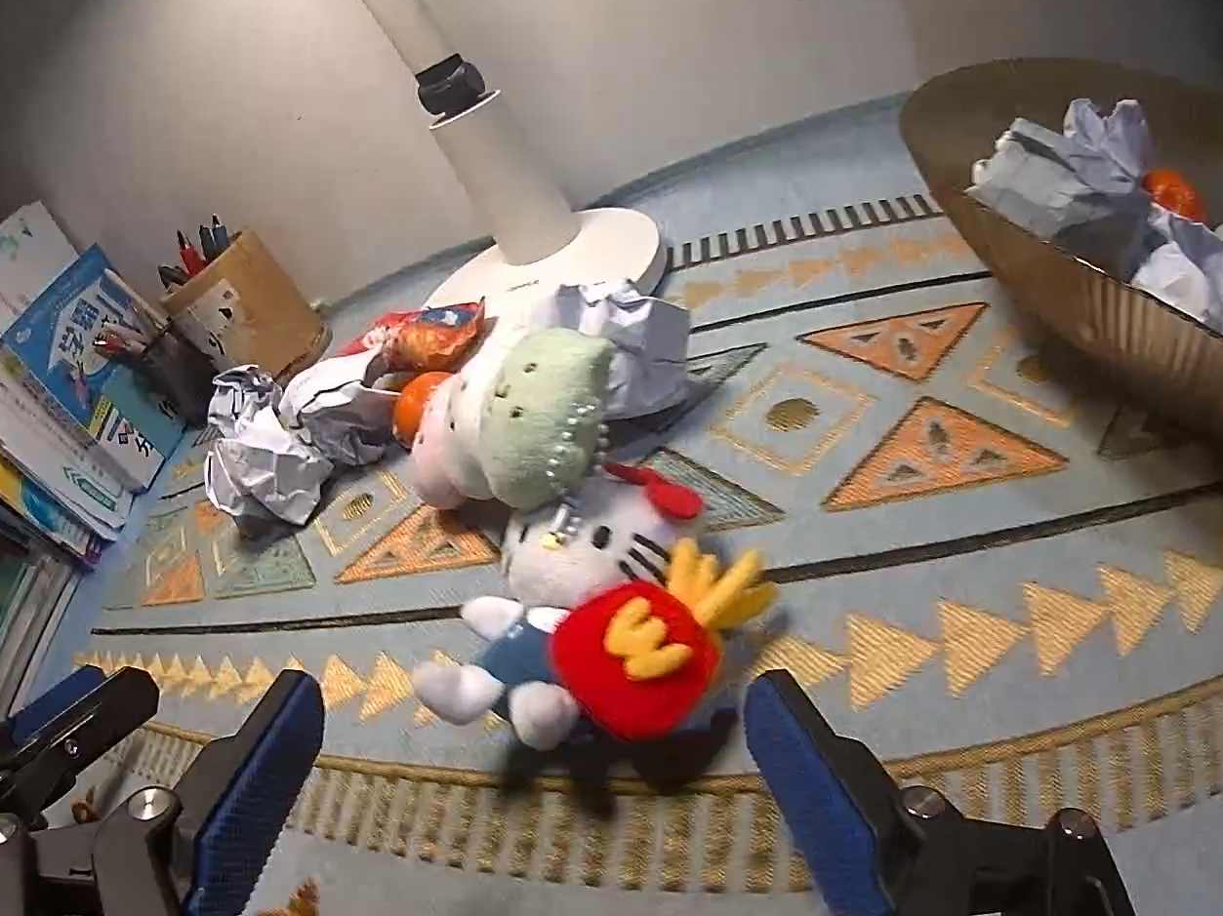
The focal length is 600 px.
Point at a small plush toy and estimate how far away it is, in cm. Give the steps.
Position in the image: (618, 530)
Edge pixels: (490, 709), (643, 467)
Size in pixels = √((643 − 490)² + (709 − 467)²) = 286 px
Real size ≈ 7.7 cm
Distance from the camera = focal length × real size ÷ size in pixels = 600 × 7.7 ÷ 286 = 16.2 cm
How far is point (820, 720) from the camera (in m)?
0.090
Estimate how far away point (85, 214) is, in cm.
40.9
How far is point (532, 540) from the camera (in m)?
0.165
